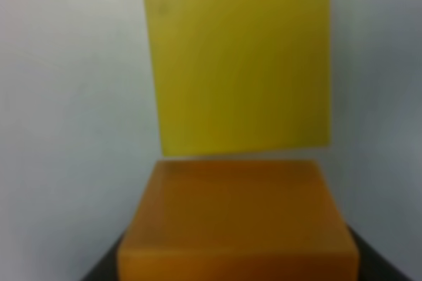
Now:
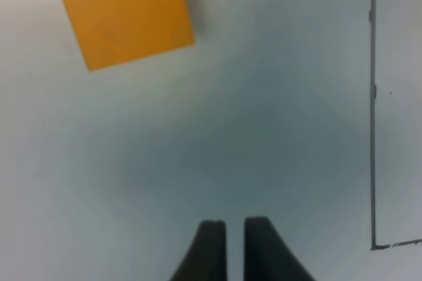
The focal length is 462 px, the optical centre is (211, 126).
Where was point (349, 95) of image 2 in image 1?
out of view
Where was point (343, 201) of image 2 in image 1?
out of view
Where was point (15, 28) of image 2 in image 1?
[107, 183]
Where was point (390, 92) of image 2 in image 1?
out of view
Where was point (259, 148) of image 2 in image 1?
out of view
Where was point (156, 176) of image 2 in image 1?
out of view
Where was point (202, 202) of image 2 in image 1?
out of view
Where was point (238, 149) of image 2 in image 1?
out of view
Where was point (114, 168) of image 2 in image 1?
out of view
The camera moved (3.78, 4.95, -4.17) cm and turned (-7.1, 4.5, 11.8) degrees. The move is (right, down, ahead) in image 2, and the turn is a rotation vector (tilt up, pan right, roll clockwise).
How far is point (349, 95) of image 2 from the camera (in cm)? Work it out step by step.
Same point in image 1: out of view, so can't triangulate
Estimated depth ≈ 22.7 cm
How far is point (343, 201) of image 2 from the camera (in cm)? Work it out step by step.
Same point in image 1: out of view, so can't triangulate
Estimated depth ≈ 24.6 cm
